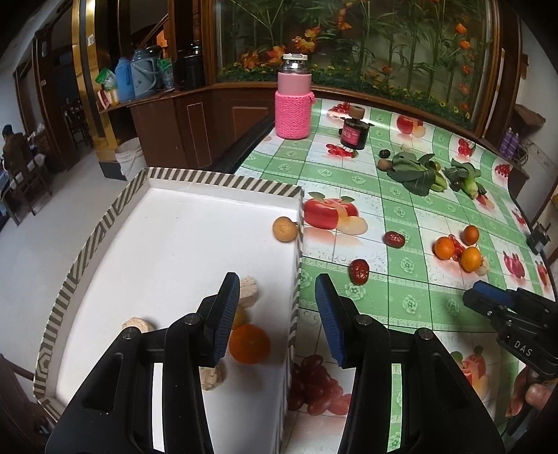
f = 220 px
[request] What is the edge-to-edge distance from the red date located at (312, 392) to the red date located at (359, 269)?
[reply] about 106 mm
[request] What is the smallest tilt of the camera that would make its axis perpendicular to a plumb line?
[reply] about 47 degrees
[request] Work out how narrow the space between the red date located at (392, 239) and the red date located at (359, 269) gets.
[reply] about 55 mm
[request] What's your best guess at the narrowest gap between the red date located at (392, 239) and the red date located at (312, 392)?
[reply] about 180 mm
